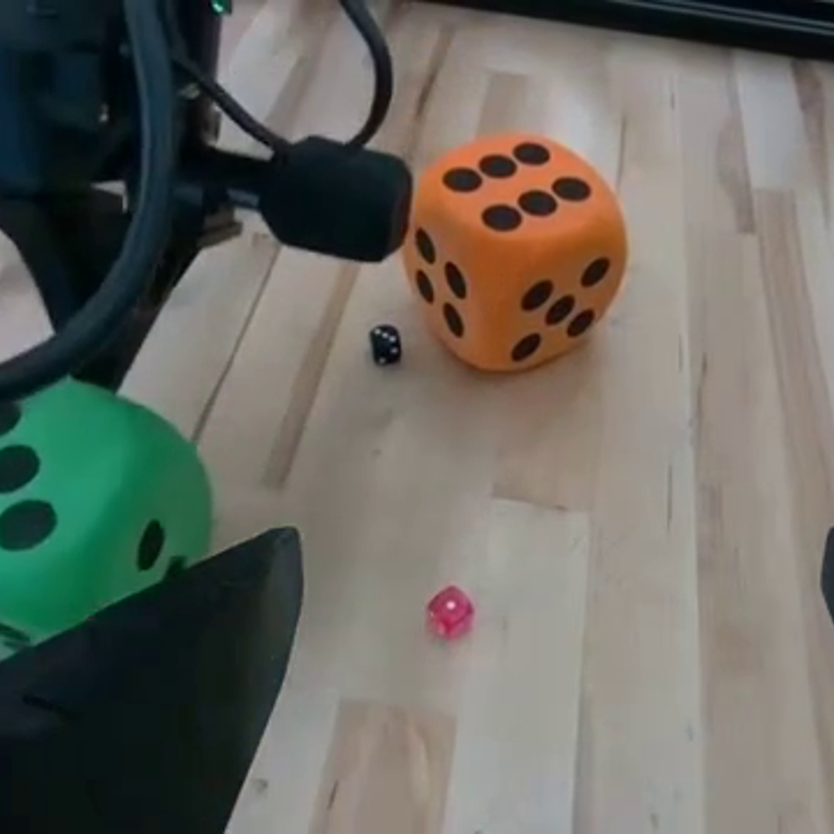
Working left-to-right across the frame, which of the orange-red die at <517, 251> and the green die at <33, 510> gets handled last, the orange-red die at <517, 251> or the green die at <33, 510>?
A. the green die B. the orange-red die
B. the orange-red die
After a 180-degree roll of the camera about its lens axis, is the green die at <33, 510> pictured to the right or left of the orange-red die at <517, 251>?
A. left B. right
B. right
